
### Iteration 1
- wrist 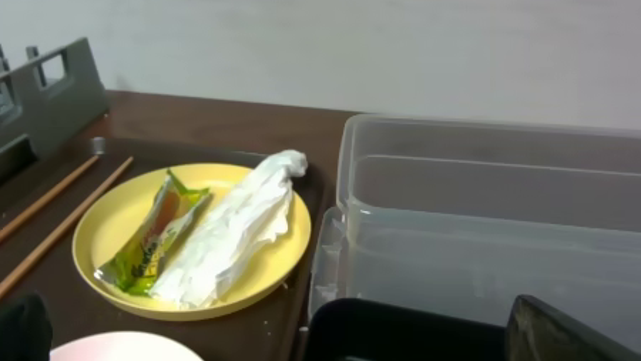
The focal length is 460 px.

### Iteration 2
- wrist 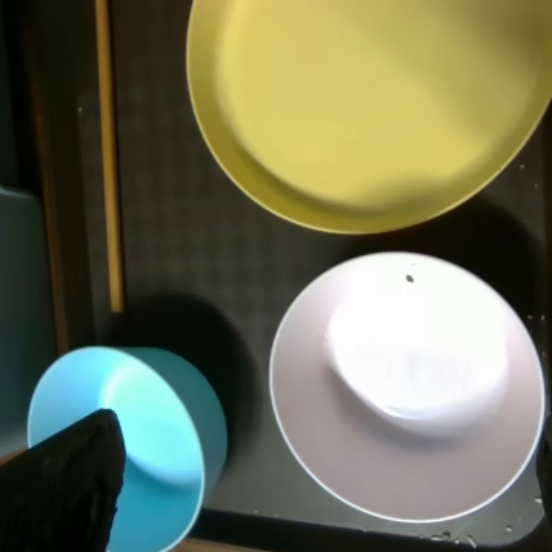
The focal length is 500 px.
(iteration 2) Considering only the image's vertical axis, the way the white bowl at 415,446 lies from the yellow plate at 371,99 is down.
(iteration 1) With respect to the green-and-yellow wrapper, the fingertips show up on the right side of the frame.
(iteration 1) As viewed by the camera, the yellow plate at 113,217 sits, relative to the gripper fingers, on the left.
